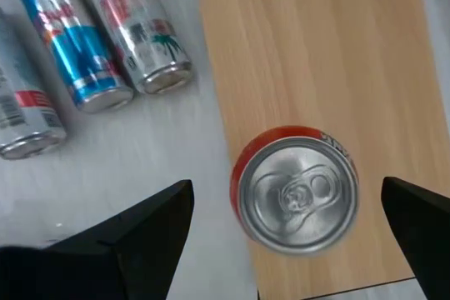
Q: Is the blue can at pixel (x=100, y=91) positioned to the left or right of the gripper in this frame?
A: Left
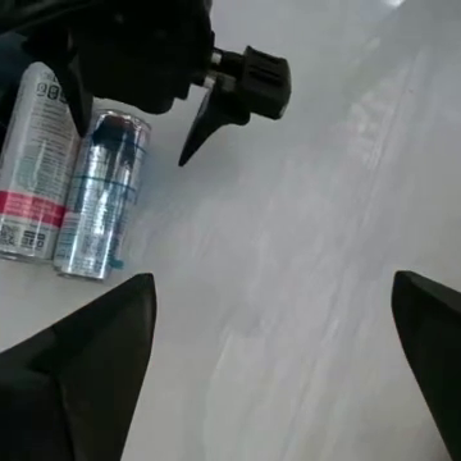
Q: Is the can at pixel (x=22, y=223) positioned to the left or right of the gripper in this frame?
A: Left
